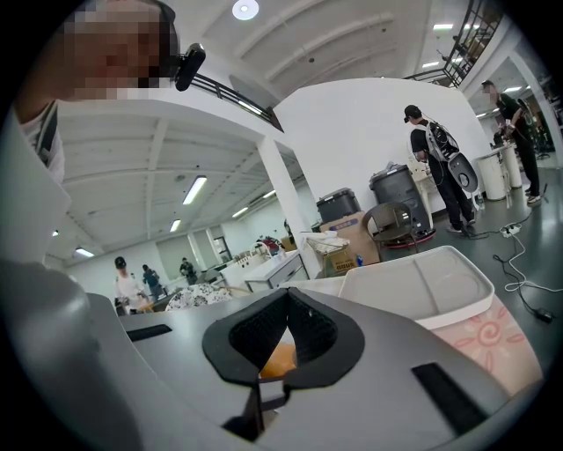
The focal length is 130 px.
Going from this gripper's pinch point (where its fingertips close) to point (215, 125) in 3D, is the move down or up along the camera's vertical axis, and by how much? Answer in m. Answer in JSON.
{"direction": "up", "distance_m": 1.191}

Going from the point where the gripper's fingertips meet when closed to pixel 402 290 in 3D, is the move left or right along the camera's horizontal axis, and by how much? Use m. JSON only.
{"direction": "right", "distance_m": 0.277}

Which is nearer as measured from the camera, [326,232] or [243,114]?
[326,232]

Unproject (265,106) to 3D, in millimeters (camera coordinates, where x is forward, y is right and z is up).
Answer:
(3572, -655, 3978)

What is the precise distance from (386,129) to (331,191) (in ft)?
4.83

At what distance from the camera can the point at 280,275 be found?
1339 mm

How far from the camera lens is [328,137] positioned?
211.9 centimetres

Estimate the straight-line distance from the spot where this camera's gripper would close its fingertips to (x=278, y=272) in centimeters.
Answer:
130.3

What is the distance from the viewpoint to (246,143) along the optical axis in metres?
2.10

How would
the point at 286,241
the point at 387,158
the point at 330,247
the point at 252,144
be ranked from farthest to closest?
1. the point at 286,241
2. the point at 252,144
3. the point at 387,158
4. the point at 330,247

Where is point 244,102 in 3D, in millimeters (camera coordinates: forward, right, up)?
(2002, -776, 2385)

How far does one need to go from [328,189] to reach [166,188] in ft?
10.41

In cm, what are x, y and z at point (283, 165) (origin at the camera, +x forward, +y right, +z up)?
(194.7, -1.6, 91.8)

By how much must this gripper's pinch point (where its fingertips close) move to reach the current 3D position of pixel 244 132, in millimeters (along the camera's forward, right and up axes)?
(1438, -527, 1294)

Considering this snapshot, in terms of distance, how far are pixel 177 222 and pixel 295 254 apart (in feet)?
12.32

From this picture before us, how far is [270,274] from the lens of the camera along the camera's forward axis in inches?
49.42

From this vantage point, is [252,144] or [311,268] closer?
[311,268]

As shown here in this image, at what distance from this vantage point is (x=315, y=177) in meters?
2.43

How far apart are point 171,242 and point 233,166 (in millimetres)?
3915

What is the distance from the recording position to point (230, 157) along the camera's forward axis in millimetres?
2286

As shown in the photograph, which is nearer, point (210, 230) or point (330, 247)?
point (330, 247)

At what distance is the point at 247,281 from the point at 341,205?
148.4 cm

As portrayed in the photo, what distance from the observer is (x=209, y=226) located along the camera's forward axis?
474.6cm

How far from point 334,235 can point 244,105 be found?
9.327ft

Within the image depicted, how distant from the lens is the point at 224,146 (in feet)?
6.38

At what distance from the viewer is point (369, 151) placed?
72.23 inches

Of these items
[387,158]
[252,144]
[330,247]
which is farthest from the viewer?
[252,144]
